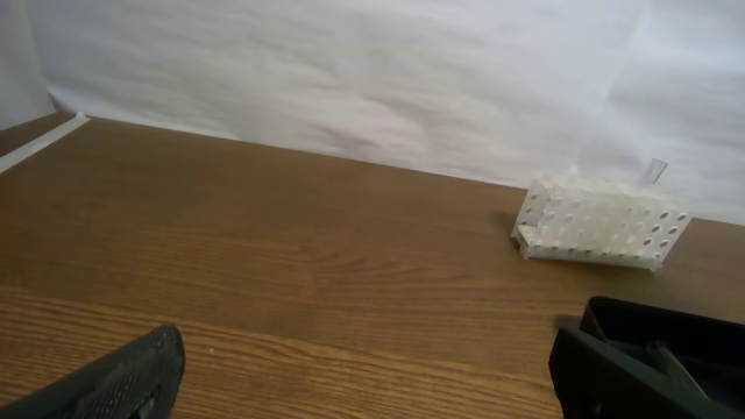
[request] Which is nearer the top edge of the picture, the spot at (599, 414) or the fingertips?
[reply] the fingertips
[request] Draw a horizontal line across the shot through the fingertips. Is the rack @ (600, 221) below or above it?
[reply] above
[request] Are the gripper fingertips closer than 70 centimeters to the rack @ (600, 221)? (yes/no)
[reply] yes
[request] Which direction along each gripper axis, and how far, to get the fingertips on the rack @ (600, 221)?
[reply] 25.7 centimeters to the right; 13.6 centimeters down; 33.6 centimeters forward
